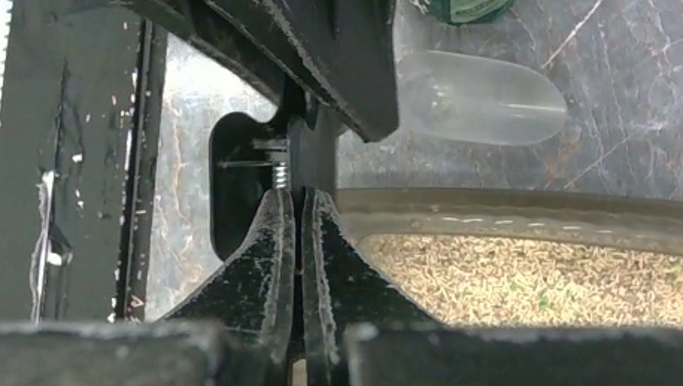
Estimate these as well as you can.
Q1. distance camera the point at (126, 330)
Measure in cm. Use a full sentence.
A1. The camera's distance to the point at (126, 330) comes out to 3.5 centimeters.

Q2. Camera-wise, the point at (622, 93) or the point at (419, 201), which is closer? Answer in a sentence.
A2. Between the point at (419, 201) and the point at (622, 93), the nearer to the camera turns out to be the point at (419, 201).

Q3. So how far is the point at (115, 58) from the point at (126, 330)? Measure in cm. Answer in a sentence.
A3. From the point at (115, 58) to the point at (126, 330) it is 51.1 centimeters.

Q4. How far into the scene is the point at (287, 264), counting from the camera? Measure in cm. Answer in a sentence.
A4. From the lens, the point at (287, 264) is about 10.2 centimeters away.

